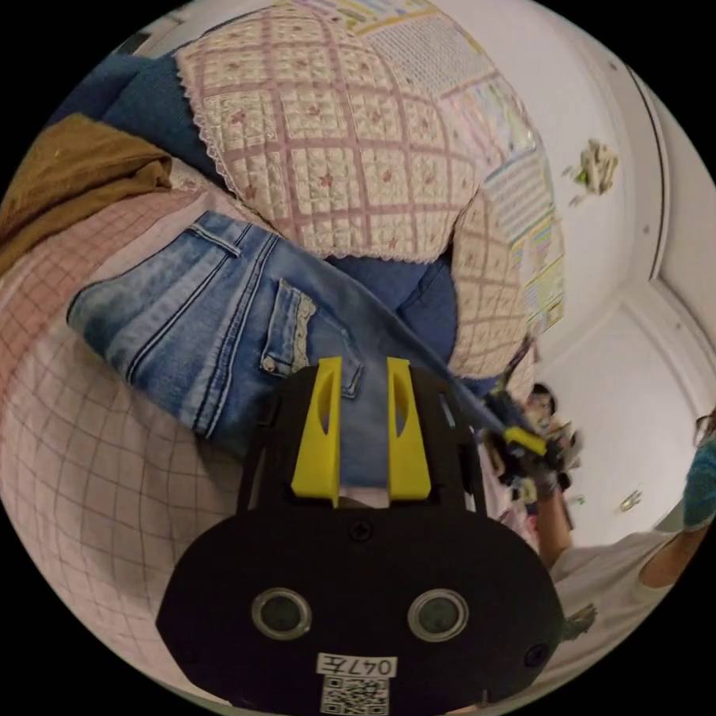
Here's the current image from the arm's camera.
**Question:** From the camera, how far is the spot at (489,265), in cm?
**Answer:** Estimated at 89.0 centimeters.

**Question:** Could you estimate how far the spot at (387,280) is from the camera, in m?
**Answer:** Its depth is about 0.718 meters.

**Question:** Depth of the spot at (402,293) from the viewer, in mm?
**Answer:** Looks like 802 millimeters.

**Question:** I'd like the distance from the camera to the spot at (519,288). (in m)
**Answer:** The camera is 1.080 meters from the spot at (519,288).

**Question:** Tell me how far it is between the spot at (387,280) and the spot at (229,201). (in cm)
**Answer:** That's roughly 52.8 centimeters.

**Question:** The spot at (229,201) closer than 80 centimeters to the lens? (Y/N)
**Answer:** Y.

